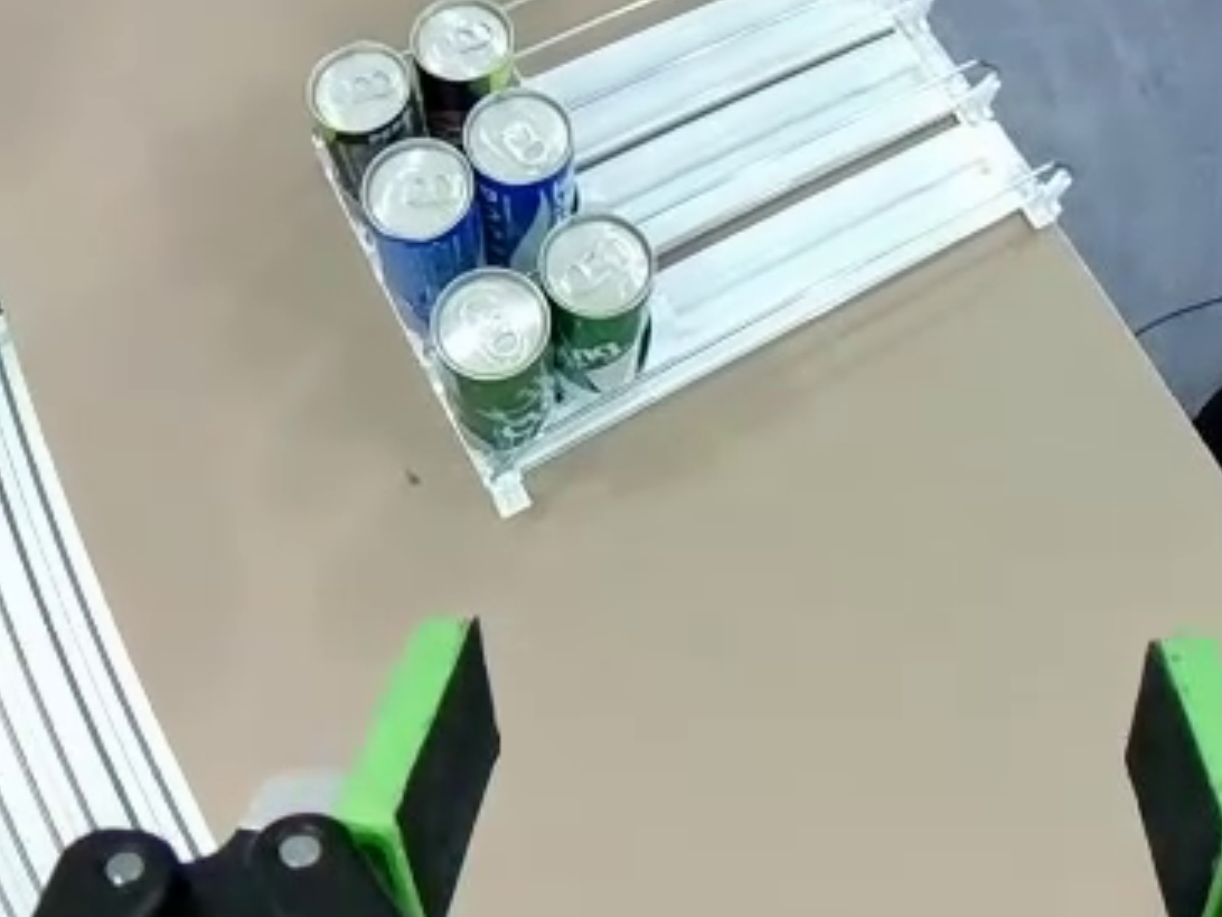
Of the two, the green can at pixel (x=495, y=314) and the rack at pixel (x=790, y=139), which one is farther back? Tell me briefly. Looks like the rack.
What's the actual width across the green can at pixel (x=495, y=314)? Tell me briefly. Roughly 4.8 cm.
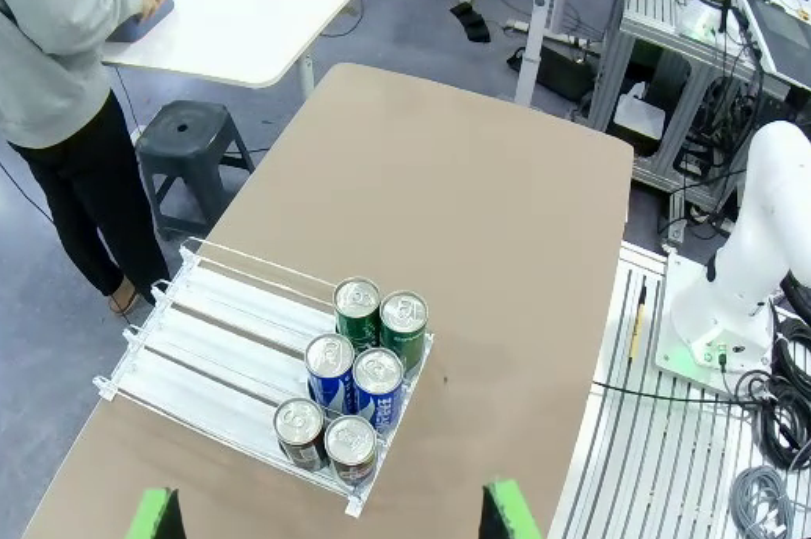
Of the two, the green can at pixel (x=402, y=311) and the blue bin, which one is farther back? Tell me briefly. Looks like the blue bin.
